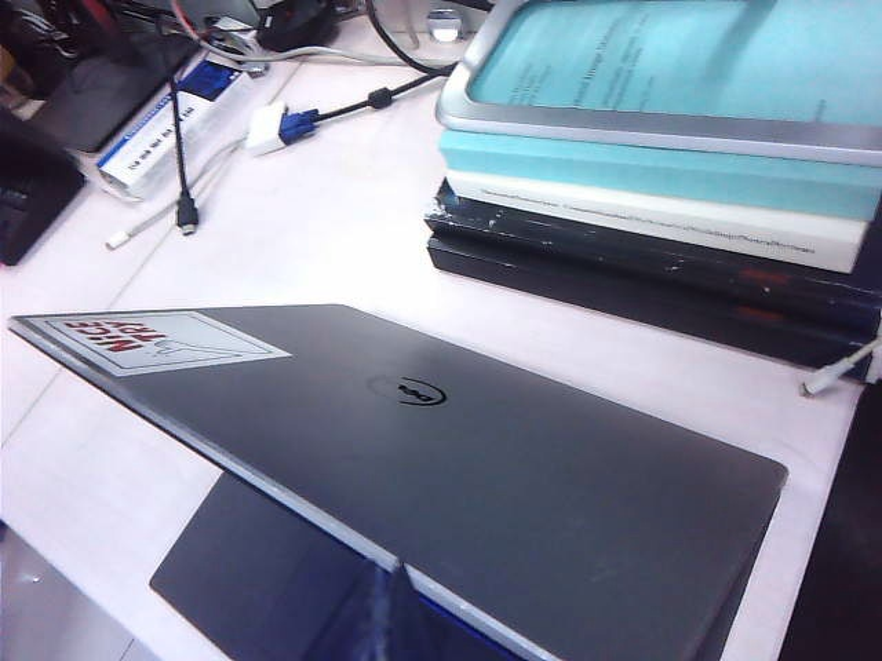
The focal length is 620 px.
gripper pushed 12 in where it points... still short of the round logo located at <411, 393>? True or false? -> false
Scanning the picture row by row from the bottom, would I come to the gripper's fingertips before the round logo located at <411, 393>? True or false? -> true
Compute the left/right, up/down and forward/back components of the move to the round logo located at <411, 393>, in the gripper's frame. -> left 0.5 in, then down 4.1 in, then forward 7.1 in
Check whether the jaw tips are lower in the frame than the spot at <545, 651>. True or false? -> false
